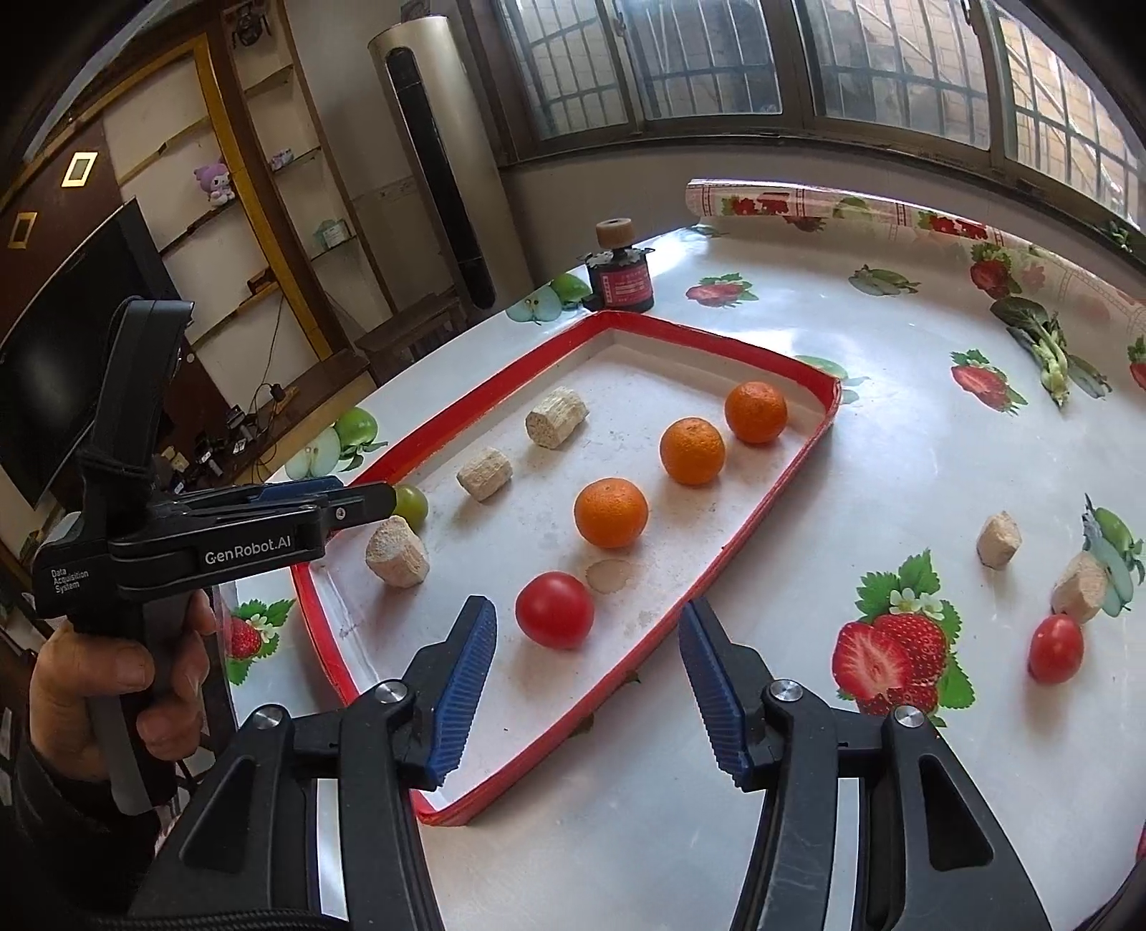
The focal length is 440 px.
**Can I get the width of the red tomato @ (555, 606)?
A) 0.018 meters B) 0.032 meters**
B

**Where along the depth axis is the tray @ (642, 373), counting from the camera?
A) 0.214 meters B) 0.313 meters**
B

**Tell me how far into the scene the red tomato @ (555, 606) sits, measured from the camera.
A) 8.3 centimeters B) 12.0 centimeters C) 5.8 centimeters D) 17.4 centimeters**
D

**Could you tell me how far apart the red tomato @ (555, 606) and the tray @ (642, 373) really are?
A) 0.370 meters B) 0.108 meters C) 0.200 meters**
C

